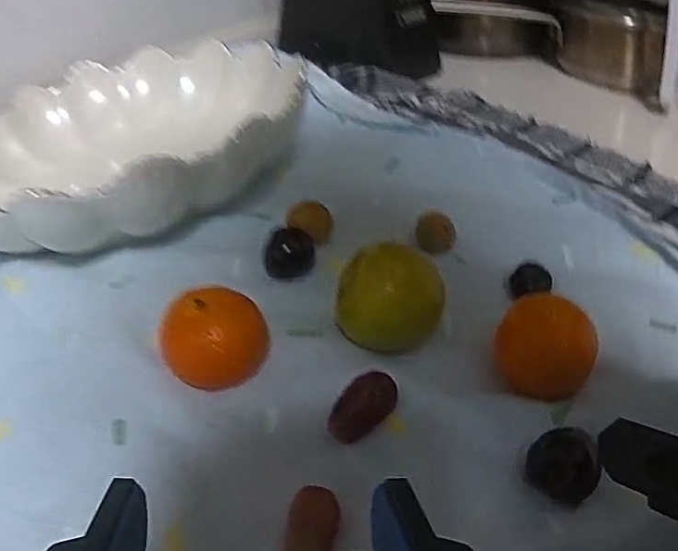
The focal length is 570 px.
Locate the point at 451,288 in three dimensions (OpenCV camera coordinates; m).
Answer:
(0.055, 0.006, 0.277)

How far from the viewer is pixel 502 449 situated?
20.0 centimetres

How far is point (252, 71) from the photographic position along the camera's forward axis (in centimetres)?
43.0

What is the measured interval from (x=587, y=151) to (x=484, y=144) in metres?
0.10

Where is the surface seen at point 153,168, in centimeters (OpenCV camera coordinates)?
(-8.8, -5.4, 26.2)

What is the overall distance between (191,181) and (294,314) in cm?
9.0

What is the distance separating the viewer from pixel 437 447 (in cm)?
20.4

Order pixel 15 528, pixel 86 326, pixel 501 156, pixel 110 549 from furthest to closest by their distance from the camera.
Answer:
pixel 501 156
pixel 86 326
pixel 15 528
pixel 110 549

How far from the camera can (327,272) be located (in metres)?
0.29

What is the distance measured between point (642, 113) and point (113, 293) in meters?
0.50

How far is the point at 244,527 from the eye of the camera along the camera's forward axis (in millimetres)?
180

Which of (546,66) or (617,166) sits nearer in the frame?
(617,166)

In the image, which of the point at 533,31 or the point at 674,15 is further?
the point at 533,31

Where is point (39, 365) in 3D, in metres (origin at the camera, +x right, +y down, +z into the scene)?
(-0.145, 0.042, 0.247)

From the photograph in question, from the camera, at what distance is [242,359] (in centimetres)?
22.6

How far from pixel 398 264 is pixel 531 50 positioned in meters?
0.51

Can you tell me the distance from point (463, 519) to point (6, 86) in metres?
0.49

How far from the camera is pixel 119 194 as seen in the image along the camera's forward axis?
0.27 m

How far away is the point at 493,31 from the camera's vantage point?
0.59m

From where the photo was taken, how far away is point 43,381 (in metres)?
0.24

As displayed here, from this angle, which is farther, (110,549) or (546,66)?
(546,66)

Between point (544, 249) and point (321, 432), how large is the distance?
0.547 feet

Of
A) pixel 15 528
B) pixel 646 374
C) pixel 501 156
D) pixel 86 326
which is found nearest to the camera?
pixel 15 528
